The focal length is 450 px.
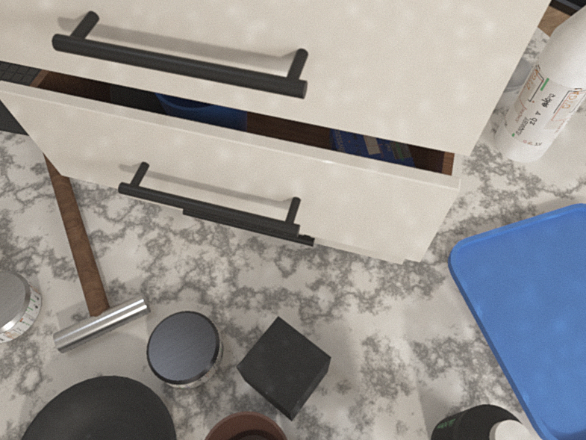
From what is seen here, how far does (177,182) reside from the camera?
42.8 cm

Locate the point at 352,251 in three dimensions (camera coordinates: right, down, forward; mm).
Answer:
(79, 41, 588)

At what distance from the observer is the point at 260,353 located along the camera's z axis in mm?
462

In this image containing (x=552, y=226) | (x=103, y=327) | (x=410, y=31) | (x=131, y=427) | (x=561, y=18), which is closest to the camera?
(x=410, y=31)

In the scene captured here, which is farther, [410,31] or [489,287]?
[489,287]

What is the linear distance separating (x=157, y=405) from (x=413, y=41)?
43.6 cm

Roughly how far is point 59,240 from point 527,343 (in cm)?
62.7

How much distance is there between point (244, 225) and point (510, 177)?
40.6 centimetres

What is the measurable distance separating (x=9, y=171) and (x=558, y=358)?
80.2 centimetres

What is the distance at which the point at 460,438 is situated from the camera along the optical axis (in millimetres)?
402

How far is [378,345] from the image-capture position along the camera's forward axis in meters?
0.543

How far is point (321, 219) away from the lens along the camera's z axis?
16.17 inches

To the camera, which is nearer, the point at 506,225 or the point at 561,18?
the point at 506,225

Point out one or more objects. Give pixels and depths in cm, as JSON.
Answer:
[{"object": "box", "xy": [284, 367], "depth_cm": 45.5}, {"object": "hammer", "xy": [88, 276], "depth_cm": 56.8}, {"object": "can", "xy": [184, 349], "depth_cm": 51.1}]

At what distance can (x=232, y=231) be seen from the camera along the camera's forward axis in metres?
0.625

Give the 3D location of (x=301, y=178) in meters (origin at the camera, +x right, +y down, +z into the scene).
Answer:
(0.007, -0.034, 0.363)

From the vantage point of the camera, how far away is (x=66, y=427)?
49.2 centimetres

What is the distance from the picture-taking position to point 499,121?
28.13 inches
